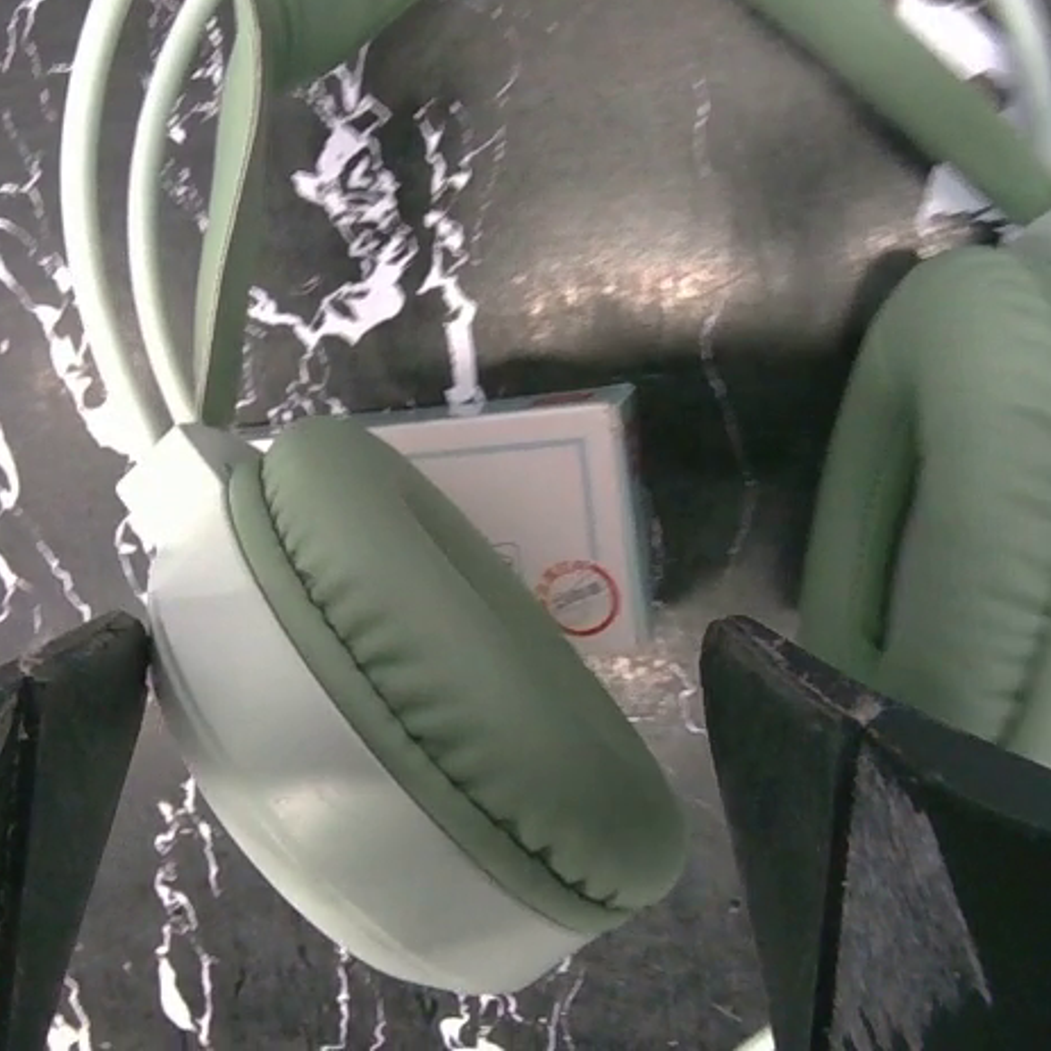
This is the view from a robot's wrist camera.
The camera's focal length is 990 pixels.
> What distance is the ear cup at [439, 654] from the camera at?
Roughly 12.8 centimeters
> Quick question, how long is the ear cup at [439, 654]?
Roughly 8.3 centimeters
